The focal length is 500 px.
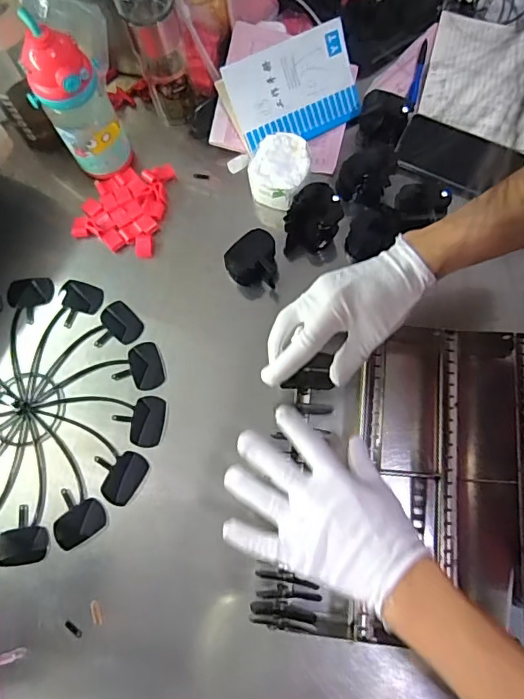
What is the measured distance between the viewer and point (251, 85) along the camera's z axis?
62.3 centimetres

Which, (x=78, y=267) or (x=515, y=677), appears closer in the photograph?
(x=515, y=677)

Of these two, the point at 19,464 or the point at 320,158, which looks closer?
the point at 19,464

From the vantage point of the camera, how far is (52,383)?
0.608 m

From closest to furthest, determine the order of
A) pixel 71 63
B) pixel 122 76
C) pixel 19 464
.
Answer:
pixel 71 63, pixel 19 464, pixel 122 76

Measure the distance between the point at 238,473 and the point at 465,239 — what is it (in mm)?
290

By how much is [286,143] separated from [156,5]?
0.690ft

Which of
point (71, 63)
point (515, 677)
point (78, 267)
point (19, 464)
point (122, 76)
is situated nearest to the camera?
point (515, 677)

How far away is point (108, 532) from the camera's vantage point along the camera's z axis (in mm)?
561

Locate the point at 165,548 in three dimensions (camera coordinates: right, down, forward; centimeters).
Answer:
(-10.6, 21.7, 55.9)

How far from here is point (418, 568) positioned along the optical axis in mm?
406

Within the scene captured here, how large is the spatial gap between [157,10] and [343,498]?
21.85 inches

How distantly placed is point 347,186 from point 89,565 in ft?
1.762

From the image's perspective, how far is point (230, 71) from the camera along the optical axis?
60.6 cm

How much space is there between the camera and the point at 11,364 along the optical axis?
0.619 m

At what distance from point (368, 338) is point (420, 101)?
411 millimetres

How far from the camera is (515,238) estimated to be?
1.450ft

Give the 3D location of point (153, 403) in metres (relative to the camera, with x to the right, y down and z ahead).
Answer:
(-0.129, 0.063, 0.595)

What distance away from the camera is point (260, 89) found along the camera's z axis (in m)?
0.628

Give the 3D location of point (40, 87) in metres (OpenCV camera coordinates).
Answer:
(-0.240, -0.284, 0.523)

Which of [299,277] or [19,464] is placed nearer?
[19,464]

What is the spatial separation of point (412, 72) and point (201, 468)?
60.9cm

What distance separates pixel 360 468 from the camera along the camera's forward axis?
478 millimetres
